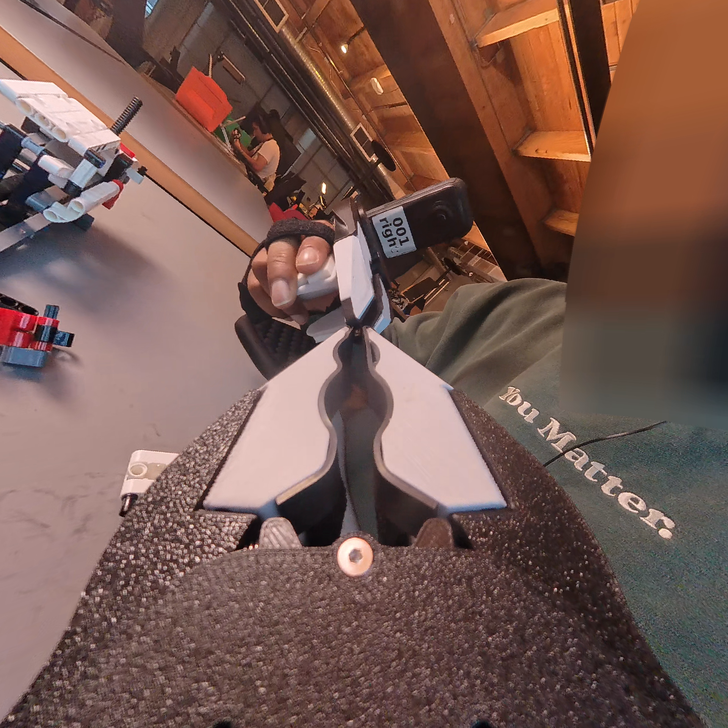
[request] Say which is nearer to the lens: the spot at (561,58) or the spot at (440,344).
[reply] The spot at (440,344) is nearer the lens.
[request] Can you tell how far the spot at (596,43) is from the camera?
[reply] Close to 7ft.
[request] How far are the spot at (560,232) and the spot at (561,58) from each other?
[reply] About 7ft apart.
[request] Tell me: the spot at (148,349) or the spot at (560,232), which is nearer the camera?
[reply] I'd say the spot at (148,349).
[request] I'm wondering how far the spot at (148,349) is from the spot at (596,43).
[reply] approx 11ft
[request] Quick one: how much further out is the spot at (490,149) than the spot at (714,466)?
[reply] Roughly 12ft.
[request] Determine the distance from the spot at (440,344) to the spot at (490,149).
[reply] Looks like 15ft.
